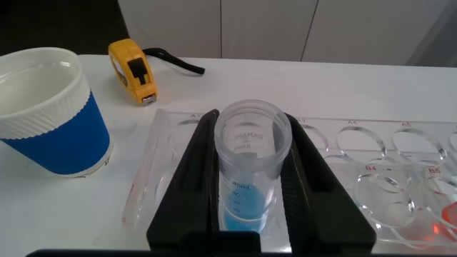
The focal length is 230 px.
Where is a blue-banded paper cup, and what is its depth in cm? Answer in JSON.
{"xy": [50, 107], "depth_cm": 14.8}
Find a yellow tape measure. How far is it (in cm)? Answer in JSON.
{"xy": [131, 70], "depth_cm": 24.0}
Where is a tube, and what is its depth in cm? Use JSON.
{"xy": [246, 193], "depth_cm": 10.4}
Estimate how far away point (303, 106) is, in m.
0.263
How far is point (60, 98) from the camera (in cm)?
15.0
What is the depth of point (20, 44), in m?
1.792
